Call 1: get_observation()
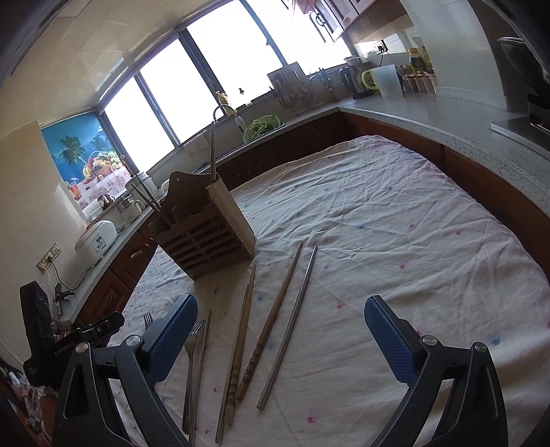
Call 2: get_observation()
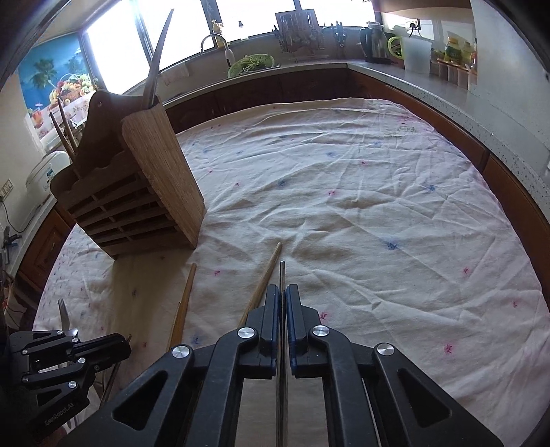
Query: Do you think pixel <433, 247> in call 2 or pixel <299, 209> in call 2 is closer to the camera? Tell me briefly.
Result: Pixel <433, 247> in call 2 is in front.
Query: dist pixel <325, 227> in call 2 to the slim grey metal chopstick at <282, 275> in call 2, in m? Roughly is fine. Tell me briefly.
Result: approx 0.06 metres
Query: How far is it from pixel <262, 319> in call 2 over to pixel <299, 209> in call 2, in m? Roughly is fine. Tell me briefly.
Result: Best guess: 0.13 metres.
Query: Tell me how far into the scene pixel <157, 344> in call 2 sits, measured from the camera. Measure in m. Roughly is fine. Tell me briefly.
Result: 0.14 metres.
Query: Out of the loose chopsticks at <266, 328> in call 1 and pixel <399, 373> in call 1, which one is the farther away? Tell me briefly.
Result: My answer is the loose chopsticks at <266, 328> in call 1.
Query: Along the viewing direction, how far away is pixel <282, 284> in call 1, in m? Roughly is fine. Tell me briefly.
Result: That's 0.27 metres.
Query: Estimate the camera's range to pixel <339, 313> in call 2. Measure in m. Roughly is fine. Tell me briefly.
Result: The camera is 0.13 metres from pixel <339, 313> in call 2.
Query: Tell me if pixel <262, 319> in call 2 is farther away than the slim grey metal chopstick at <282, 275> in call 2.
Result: no
